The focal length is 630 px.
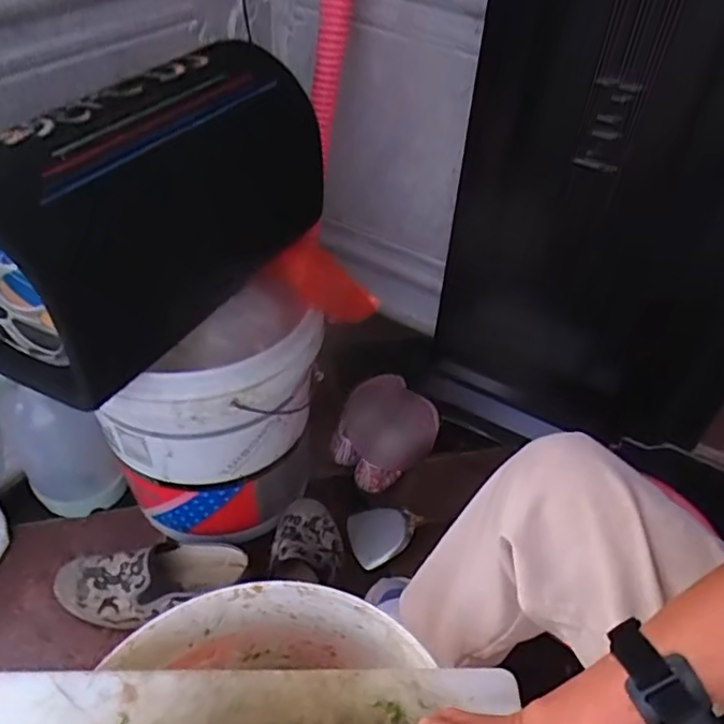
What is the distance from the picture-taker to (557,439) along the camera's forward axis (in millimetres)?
498

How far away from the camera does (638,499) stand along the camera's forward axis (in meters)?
0.431

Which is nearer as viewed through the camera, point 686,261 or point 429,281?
point 686,261

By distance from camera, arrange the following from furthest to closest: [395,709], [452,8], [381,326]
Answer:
[381,326], [452,8], [395,709]

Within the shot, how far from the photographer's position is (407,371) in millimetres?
1369

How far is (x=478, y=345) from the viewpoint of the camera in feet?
3.468

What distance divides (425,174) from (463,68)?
191 mm

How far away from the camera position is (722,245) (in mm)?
1006

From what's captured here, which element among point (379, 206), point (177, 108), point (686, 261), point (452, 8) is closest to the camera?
point (177, 108)

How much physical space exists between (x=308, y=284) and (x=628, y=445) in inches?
26.53

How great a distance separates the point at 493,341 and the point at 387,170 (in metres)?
0.336

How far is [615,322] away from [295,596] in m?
0.757

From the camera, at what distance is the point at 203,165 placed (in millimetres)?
685

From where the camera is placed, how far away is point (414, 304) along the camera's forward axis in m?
1.266

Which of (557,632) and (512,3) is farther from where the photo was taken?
(512,3)

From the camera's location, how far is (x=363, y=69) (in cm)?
99.2

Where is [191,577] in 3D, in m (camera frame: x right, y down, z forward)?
(-0.239, 0.305, 0.877)

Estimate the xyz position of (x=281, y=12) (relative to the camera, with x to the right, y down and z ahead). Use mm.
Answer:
(-117, -519, 1032)

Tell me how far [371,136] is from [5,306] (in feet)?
2.214

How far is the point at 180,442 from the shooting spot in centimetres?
74.4

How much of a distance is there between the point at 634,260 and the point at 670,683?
2.724ft

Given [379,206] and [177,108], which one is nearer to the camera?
[177,108]

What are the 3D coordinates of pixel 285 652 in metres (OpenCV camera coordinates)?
(-0.076, 0.292, 0.610)
